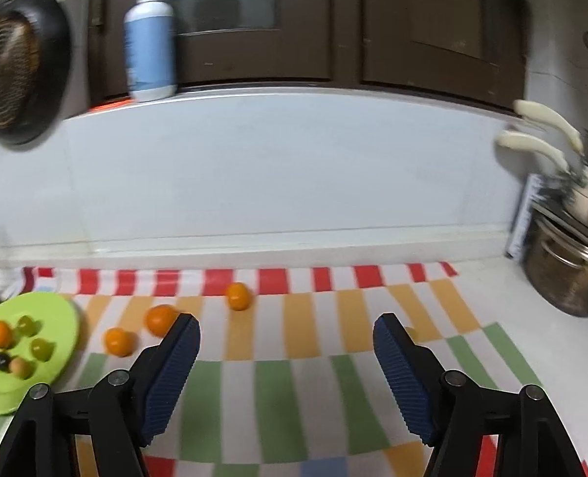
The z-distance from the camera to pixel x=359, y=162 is 38 cm.
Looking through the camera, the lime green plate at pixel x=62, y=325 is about 29 cm away.
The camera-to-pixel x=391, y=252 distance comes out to 43 cm.
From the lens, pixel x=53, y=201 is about 34 cm away.
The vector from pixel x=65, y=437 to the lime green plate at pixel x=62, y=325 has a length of 33 cm.
